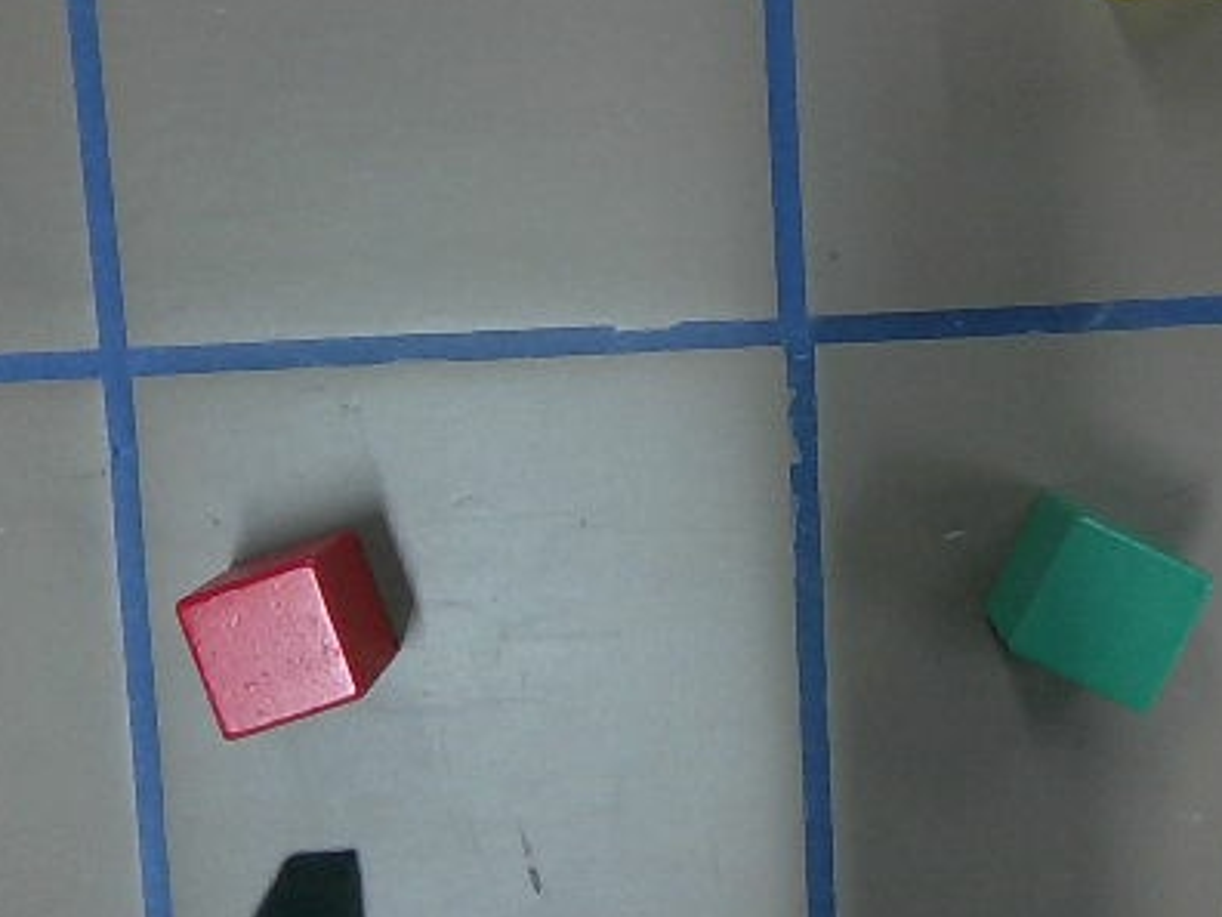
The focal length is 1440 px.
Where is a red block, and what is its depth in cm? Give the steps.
Position in the image: (288, 634)
Edges: (200, 665), (384, 603)
Span in the image = √((384 − 200)² + (665 − 603)²) = 194 px
Actual span ≈ 6.5 cm
Distance from the camera = focal length × actual span ÷ span in the image = 1440 × 6.5 ÷ 194 = 48.2 cm
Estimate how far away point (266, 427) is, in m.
0.497
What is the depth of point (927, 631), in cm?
49.9
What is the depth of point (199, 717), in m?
0.512
